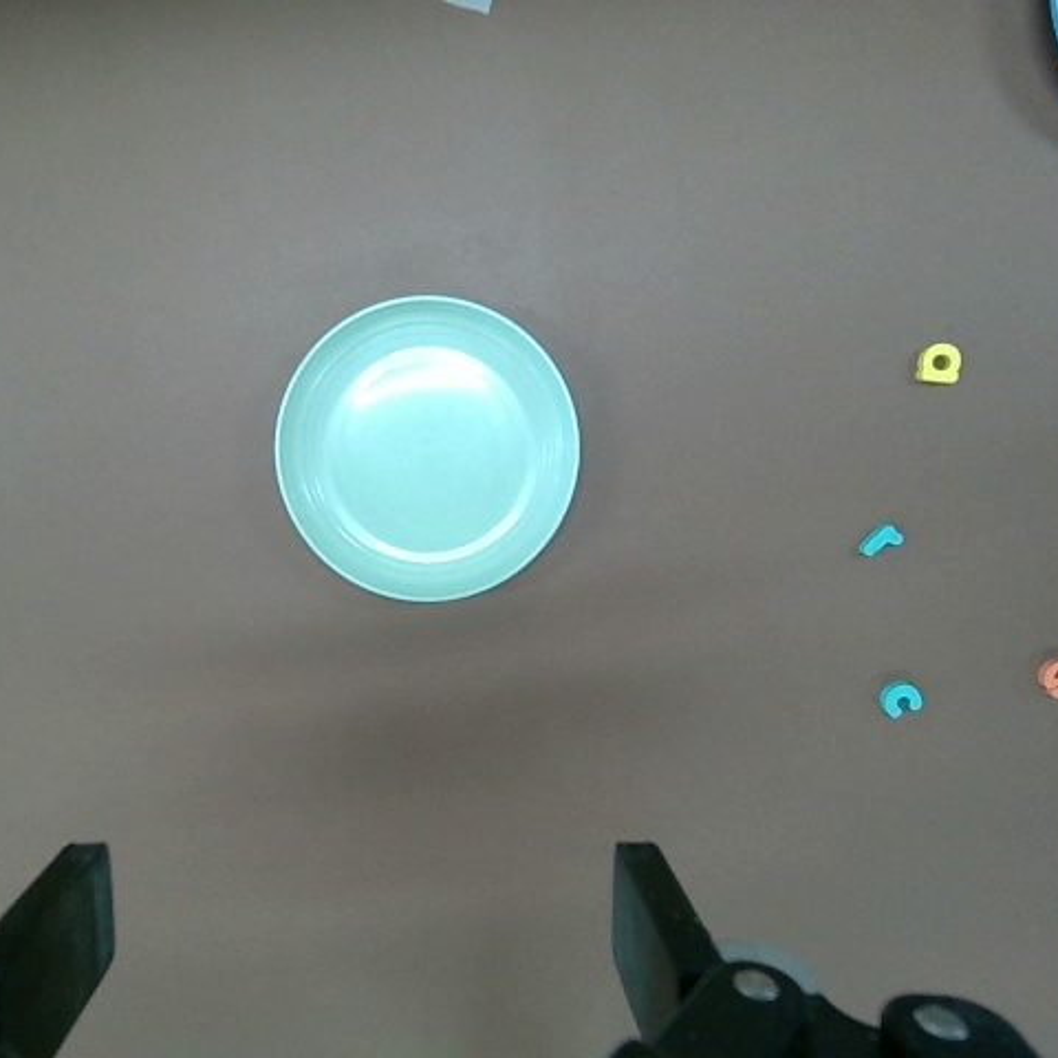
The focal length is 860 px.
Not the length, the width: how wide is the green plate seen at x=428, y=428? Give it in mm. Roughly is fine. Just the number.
196
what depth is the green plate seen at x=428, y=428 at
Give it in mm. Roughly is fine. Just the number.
568
